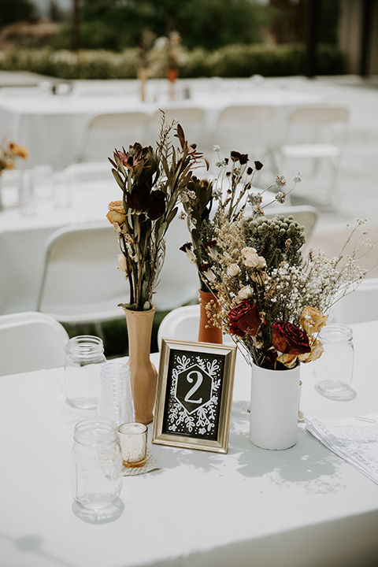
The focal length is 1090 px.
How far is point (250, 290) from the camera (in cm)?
165.1
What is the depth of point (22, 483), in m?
1.638
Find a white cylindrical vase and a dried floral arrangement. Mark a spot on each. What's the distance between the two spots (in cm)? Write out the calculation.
White cylindrical vase: pixel (274, 407), depth ≈ 170.9 cm
Dried floral arrangement: pixel (265, 272), depth ≈ 167.2 cm
Difference in the image plane ≈ 21.3 cm
Depth difference = 170.9 - 167.2 = 3.7 cm
Distance = √(difference in the image plane² + depth difference²) = √(21.3² + 3.7²) = 21.6 cm
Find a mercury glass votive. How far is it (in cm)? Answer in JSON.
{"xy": [133, 444], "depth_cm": 166.4}
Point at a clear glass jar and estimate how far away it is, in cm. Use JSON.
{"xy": [96, 465], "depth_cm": 156.1}
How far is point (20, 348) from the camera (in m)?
2.274
